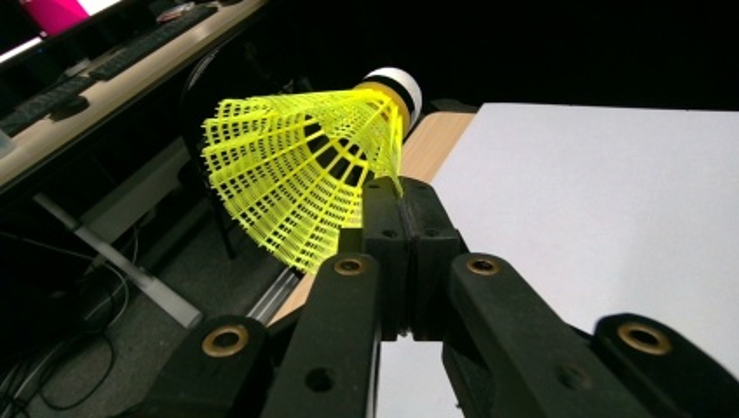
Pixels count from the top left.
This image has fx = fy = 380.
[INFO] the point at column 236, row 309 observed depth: 130.9 cm
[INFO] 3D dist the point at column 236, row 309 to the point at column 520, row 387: 138.7 cm
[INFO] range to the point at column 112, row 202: 135.8 cm
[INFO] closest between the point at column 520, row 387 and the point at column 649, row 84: The point at column 520, row 387
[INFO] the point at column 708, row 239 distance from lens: 33.8 cm
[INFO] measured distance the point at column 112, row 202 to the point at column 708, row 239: 160.2 cm
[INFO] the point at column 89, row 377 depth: 129.6 cm
